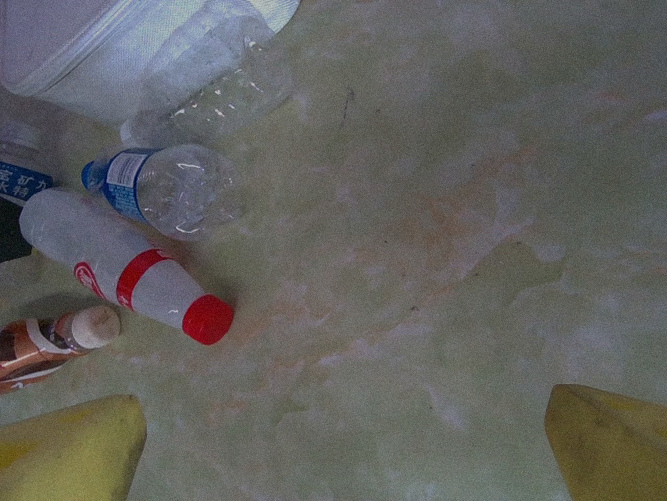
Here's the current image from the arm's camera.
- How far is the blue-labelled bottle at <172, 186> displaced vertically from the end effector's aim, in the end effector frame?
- 0.2 centimeters up
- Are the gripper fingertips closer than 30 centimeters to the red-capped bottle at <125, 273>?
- Yep
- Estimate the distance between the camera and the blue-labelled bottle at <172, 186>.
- Approximately 25.5 centimeters
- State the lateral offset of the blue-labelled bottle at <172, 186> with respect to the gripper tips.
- 10.5 centimeters to the left
